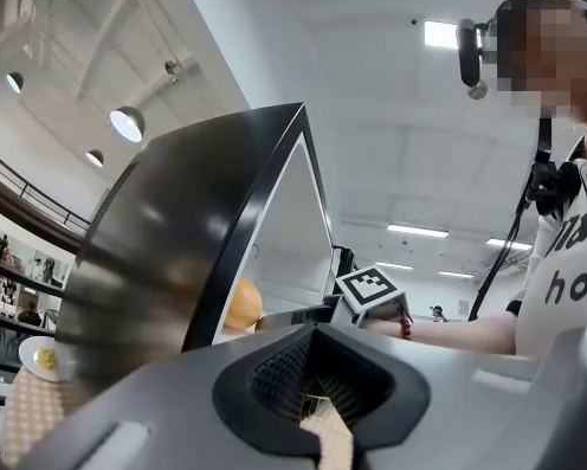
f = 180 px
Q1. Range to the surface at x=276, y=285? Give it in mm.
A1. 491

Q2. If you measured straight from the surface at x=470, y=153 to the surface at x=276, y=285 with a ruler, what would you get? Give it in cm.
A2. 361

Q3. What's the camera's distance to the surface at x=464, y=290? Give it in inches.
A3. 190

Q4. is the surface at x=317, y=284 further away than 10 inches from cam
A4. Yep.

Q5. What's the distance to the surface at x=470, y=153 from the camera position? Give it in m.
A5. 1.96

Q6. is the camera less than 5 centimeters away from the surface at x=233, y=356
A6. Nope.

